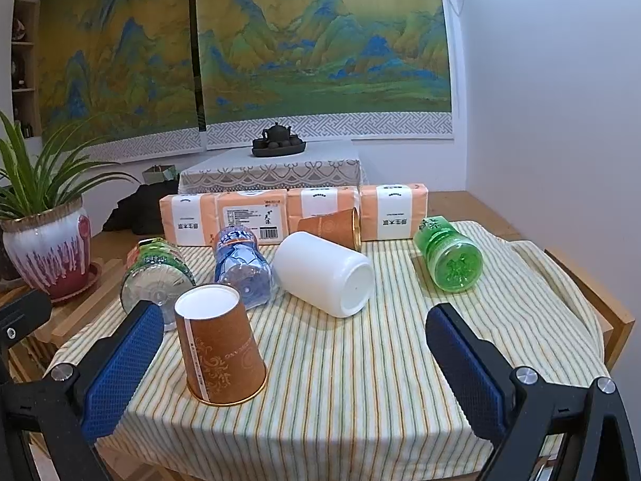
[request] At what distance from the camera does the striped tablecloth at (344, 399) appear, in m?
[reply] 0.227 meters
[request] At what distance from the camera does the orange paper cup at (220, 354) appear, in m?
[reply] 0.219 meters
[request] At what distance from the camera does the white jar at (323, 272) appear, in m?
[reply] 0.318 meters
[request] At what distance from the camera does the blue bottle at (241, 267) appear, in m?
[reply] 0.338 meters
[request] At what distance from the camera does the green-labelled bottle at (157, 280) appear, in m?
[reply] 0.306 meters
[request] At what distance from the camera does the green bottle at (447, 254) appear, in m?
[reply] 0.337 meters
